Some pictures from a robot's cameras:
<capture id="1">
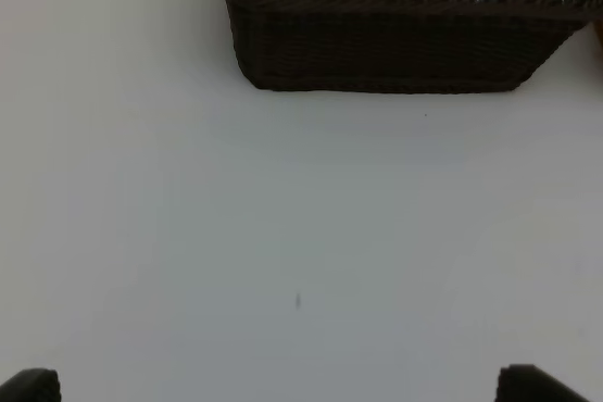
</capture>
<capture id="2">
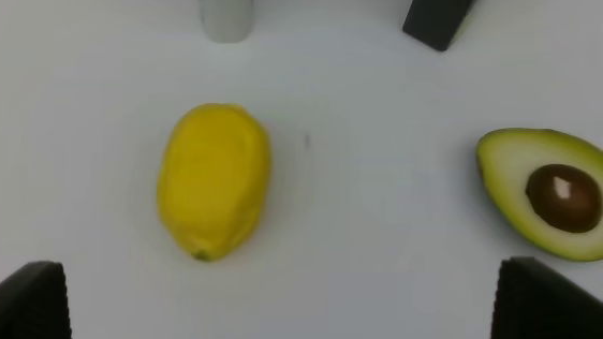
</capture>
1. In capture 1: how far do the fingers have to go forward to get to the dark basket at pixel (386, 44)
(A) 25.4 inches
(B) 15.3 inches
(B) 15.3 inches
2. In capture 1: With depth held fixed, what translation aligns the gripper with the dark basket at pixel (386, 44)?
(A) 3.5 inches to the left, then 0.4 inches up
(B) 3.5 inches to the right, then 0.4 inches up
(B) 3.5 inches to the right, then 0.4 inches up
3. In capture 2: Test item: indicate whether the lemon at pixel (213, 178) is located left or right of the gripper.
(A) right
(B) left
(B) left
